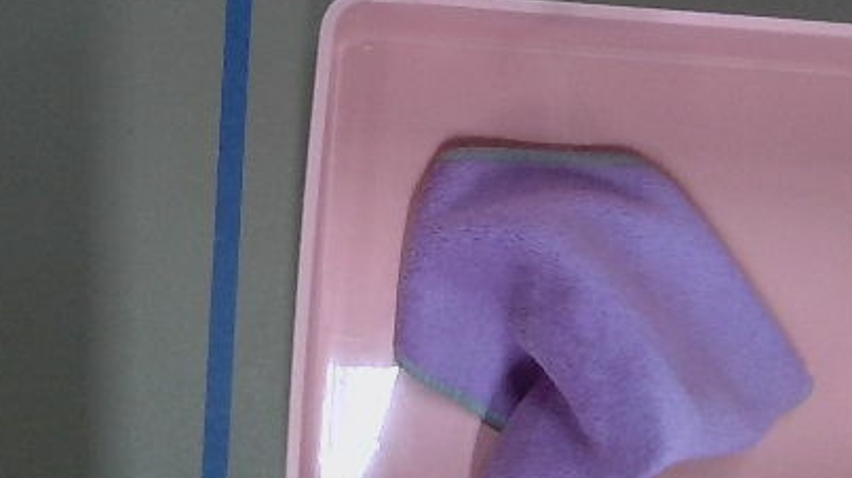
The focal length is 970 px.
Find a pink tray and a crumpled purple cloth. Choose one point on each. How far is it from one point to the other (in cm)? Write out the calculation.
Pink tray: pixel (357, 295), depth ≈ 39.3 cm
Crumpled purple cloth: pixel (587, 337), depth ≈ 33.4 cm
Difference in the image plane ≈ 7.9 cm
Depth difference = 39.3 - 33.4 = 5.9 cm
Distance = √(difference in the image plane² + depth difference²) = √(7.9² + 5.9²) = 9.9 cm
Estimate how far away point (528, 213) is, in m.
0.364
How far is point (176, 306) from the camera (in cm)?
38.9
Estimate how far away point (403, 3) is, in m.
0.292
